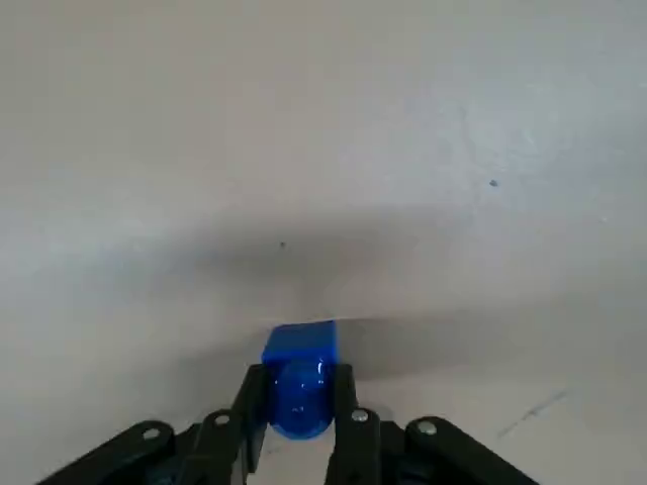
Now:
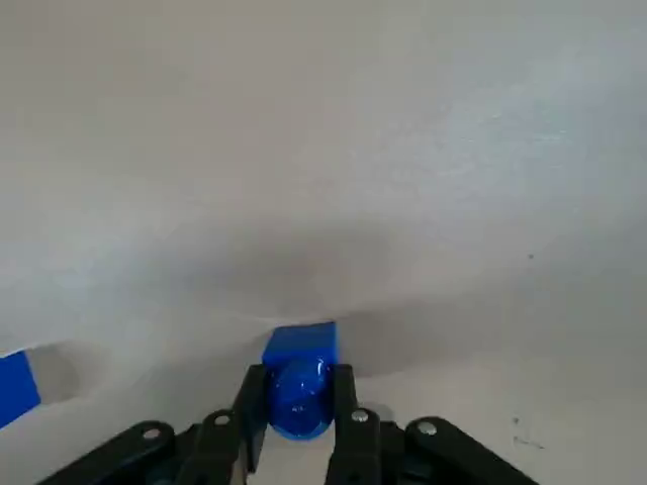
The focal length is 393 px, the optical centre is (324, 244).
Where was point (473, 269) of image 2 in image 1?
[229, 250]
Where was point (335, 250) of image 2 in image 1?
[107, 222]
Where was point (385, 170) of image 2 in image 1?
[153, 150]
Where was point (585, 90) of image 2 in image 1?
[339, 86]
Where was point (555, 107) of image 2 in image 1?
[310, 100]
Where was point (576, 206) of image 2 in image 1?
[327, 198]
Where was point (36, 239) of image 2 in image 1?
out of view
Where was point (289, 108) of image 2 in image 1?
[71, 86]
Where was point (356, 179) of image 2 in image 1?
[127, 157]
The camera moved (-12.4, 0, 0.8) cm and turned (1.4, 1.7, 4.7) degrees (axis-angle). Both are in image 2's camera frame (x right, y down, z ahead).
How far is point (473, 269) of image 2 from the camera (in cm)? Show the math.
Match in image 1: (229, 250)
Lens distortion: small
With the camera's turn undone = (229, 250) rotated by (-1.4, -1.7, -4.7) degrees = (218, 268)
Parallax in x = 218 - 473 = -255 px
Pixels from centre = 218 - 324 = -106 px
Depth = (focal length * move right - pixels from centre * move ahead) / parallax = (393 * (-12.4) - (-106) * 0.8) / (-255) = (-4873.2 - (-84.8)) / (-255) = -4788.4 / (-255) = 18.8 cm
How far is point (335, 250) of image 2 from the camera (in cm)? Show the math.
Match in image 1: (107, 222)
Lens distortion: small
With the camera's turn undone = (107, 222) rotated by (-1.4, -1.7, -4.7) degrees = (91, 250)
Parallax in x = 91 - 335 = -244 px
Pixels from centre = 91 - 324 = -233 px
Depth = (focal length * move right - pixels from centre * move ahead) / parallax = (393 * (-12.4) - (-233) * 0.8) / (-244) = (-4873.2 - (-186.4)) / (-244) = -4686.8 / (-244) = 19.2 cm
